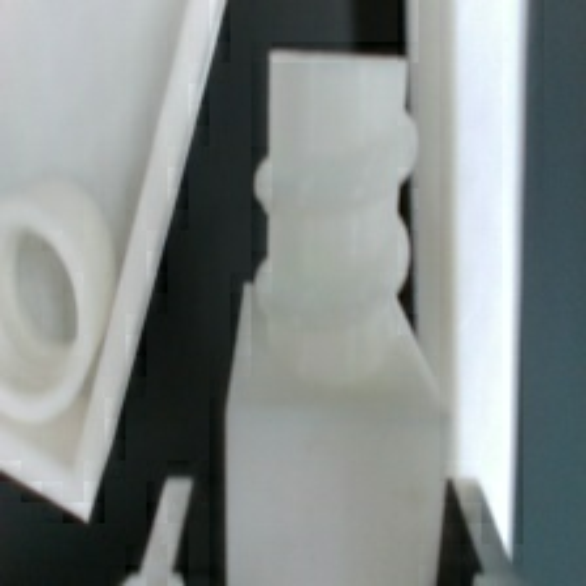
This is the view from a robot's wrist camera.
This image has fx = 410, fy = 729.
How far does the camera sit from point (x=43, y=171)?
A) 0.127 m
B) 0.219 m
A
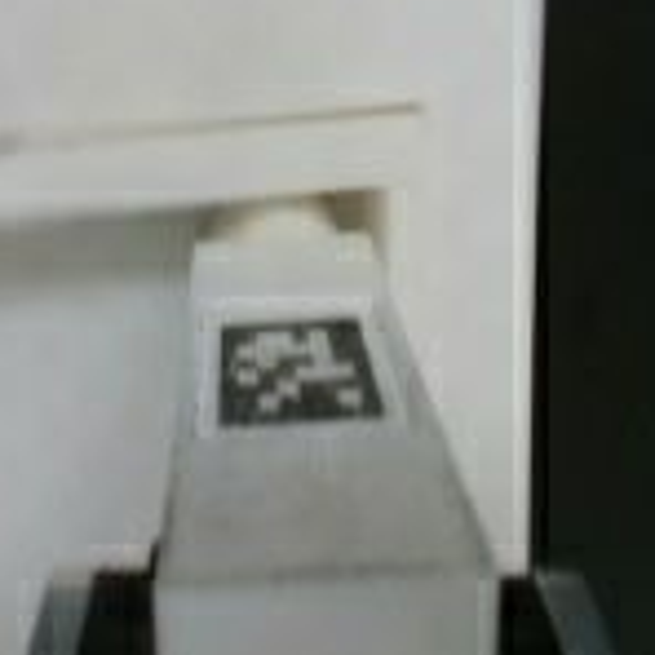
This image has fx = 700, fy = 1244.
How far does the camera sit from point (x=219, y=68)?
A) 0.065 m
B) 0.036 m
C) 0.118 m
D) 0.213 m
C
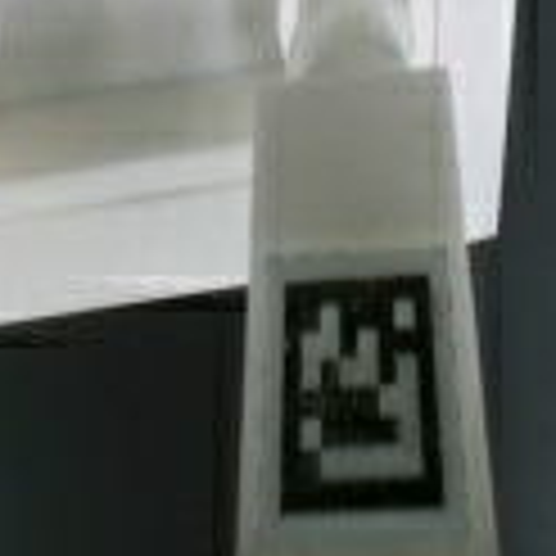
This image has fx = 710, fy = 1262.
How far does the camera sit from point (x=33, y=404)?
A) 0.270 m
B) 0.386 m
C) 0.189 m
A
